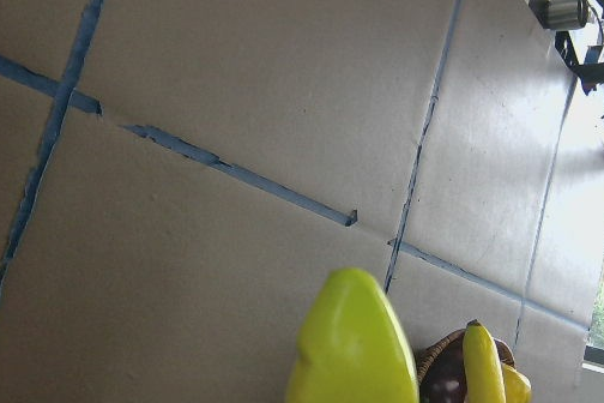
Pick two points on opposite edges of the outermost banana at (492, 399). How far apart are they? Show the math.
Physical span: about 4.0 cm
Endpoints: (469, 400), (505, 399)
Span in pixels = sqrt((505 - 469)^2 + (400 - 399)^2) = 36 px
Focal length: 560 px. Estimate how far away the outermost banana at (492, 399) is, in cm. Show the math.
Depth = focal length * physical span / span in pixels = 560 * 4.0 / 36 = 62.2 cm
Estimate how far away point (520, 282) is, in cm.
88.8
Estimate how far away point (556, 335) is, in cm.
104.4
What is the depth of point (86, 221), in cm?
35.7
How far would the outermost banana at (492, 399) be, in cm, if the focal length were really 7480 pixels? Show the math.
Depth = focal length * physical span / span in pixels = 7480 * 4.0 / 36 = 831.1 cm
